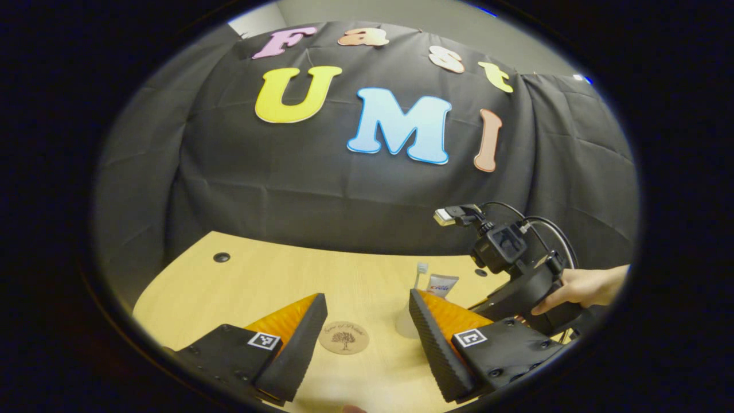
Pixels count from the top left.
depth from camera for the point at (217, 207)
[A] 15.7 inches
[B] 39.9 inches
[C] 9.8 inches
[D] 25.0 inches
D
depth from camera for the point at (376, 292)
[A] 12.5 inches
[B] 19.7 inches
B
depth from camera for the point at (280, 177)
[A] 12.0 inches
[B] 5.6 inches
[C] 26.1 inches
[D] 2.6 inches
C
depth from camera for the point at (435, 84)
[A] 77.1 inches
[B] 24.3 inches
[C] 52.5 inches
[D] 35.7 inches
B
depth from camera for the point at (314, 226)
[A] 29.3 inches
[B] 17.4 inches
A
